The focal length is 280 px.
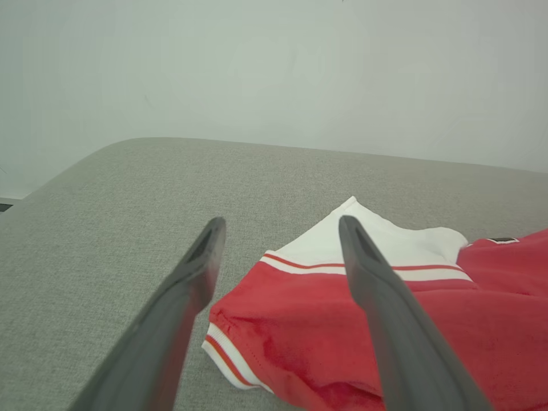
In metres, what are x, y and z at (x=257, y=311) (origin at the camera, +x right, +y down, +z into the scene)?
(-0.010, 0.068, 0.173)

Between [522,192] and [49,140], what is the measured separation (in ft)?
3.252

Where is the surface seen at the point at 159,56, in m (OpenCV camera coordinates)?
(-0.242, -0.316, 0.599)

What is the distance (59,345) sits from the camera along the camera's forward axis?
7.11 inches

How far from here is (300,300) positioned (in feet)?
0.588

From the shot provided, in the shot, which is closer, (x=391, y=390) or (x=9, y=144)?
(x=391, y=390)

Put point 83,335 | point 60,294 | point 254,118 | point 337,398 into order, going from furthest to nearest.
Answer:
point 254,118
point 60,294
point 83,335
point 337,398

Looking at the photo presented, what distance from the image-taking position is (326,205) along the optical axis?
0.310m

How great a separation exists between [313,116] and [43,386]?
2.017ft

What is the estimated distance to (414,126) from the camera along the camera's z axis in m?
0.629

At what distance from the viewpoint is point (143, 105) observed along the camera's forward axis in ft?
2.130

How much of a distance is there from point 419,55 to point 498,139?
28.1 centimetres

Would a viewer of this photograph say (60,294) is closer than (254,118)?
Yes

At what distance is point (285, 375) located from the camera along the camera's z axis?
15.2 centimetres

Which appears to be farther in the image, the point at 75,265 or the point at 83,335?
the point at 75,265

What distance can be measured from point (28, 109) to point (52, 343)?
2.412 feet

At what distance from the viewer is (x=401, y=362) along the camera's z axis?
2.33 inches

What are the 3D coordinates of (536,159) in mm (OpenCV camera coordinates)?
(641, -113, 640)

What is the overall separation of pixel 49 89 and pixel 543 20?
106.5cm

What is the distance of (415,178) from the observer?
387 millimetres

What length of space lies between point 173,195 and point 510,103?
723 mm

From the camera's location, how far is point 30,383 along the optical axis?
0.534ft

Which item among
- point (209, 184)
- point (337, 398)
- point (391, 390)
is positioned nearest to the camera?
point (391, 390)
